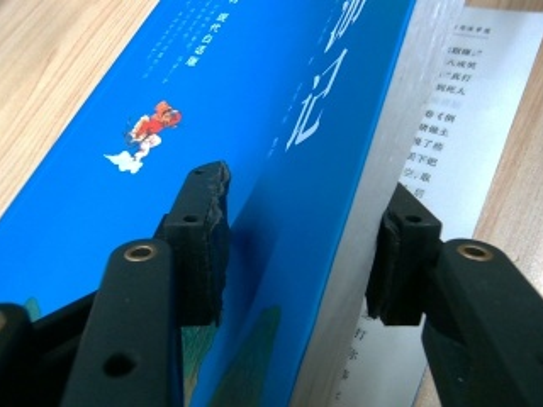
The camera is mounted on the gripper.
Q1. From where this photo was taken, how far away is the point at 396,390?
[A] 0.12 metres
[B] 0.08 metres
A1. A

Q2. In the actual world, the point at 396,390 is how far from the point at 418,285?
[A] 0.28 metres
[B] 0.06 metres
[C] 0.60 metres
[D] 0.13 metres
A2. B

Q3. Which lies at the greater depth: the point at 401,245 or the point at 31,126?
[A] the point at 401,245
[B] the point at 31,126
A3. B

